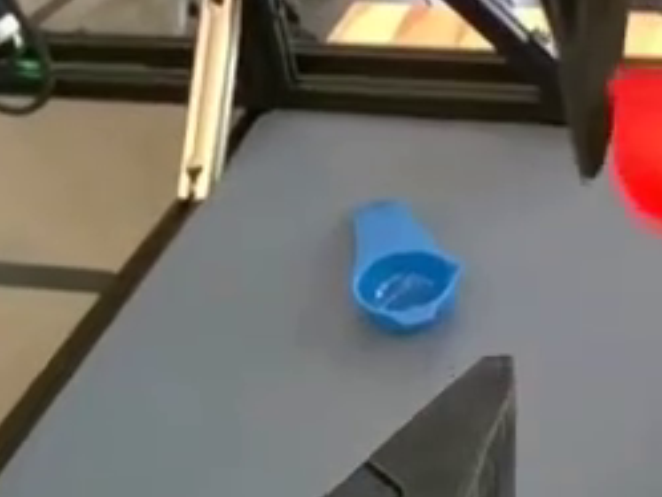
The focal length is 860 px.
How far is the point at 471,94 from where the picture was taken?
0.65 meters

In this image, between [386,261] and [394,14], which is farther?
[394,14]

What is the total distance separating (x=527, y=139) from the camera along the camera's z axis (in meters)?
0.61

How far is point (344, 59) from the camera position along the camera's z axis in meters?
0.72

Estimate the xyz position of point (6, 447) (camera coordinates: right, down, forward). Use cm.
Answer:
(-15.1, 9.6, 45.7)

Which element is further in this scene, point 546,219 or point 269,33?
point 269,33

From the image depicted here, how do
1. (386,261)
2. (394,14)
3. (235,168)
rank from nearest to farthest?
1. (386,261)
2. (235,168)
3. (394,14)

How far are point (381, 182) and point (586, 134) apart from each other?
386mm

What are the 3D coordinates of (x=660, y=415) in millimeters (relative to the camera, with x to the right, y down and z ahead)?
(159, 82, 395)

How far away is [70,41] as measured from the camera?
31.55 inches

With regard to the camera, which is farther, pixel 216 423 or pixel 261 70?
pixel 261 70

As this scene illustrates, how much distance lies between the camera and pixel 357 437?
421 mm

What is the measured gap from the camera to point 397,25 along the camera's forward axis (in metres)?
0.78

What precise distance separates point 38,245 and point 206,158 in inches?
4.71

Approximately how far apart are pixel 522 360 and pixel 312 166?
246 mm

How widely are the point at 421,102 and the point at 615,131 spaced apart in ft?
1.65

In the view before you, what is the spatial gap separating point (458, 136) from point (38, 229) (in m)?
0.29

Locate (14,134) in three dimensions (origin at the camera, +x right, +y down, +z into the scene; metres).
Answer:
(-0.237, -0.088, 0.743)

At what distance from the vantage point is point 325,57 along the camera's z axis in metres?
0.72

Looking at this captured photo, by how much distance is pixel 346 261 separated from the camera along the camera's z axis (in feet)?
1.75

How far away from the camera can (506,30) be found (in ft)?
1.95

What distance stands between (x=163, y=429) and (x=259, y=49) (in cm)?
32.3

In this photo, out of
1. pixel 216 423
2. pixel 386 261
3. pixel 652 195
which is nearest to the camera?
pixel 652 195
